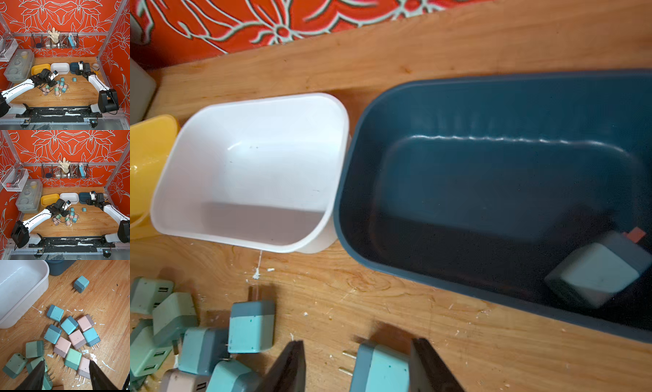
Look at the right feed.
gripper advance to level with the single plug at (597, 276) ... 2.4in.
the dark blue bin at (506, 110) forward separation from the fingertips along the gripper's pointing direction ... 6.7in.
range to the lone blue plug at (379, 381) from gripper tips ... 5.0in.
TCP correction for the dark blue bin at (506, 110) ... Right 5.2in and up 2.6in.
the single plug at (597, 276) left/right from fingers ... Right 6.0in.
